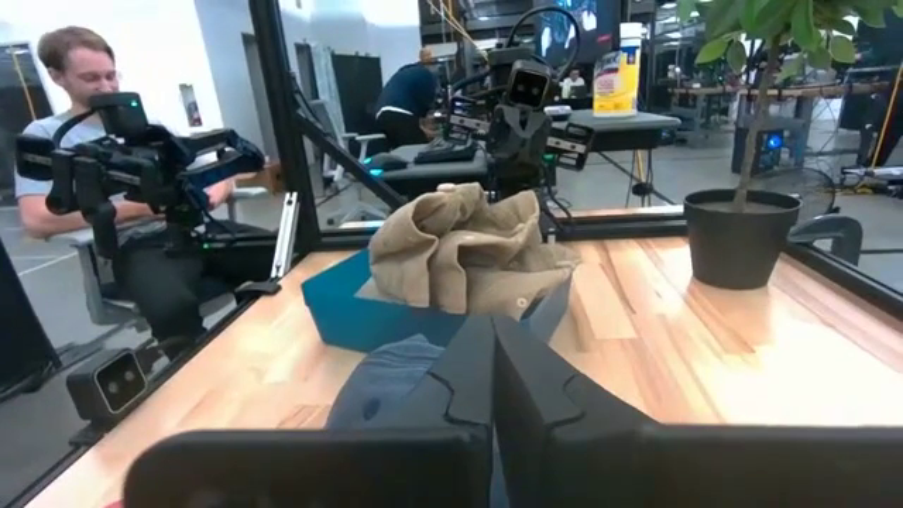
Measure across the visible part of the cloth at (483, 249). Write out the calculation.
Real size ≈ 20.7 cm
Endpoints: (370, 241), (577, 257)
Apparent size = √((577 - 370)² + (257 - 241)²) = 208 px
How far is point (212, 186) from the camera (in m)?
0.898
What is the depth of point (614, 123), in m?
1.031
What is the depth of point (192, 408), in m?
0.413
